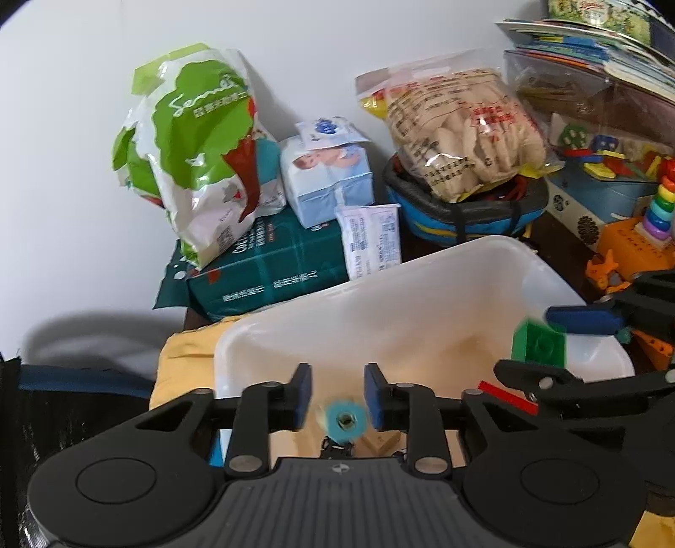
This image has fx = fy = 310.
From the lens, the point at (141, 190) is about 34.5 cm away.
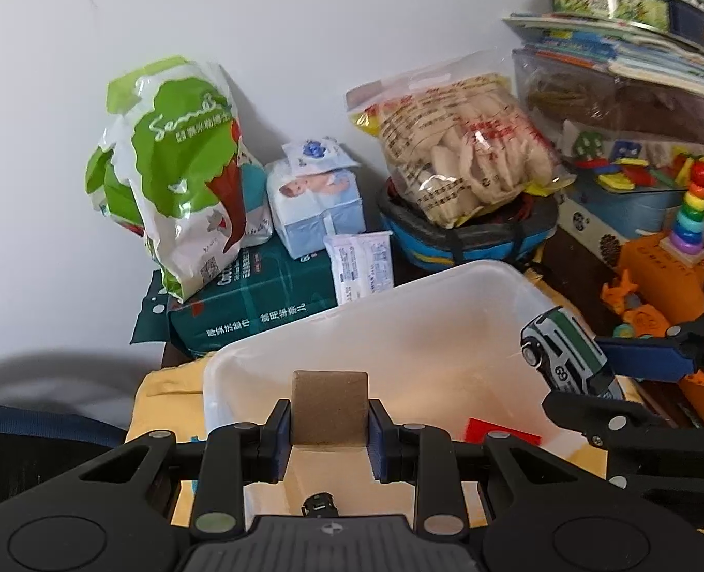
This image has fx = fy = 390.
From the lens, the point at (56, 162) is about 43.9 cm away.
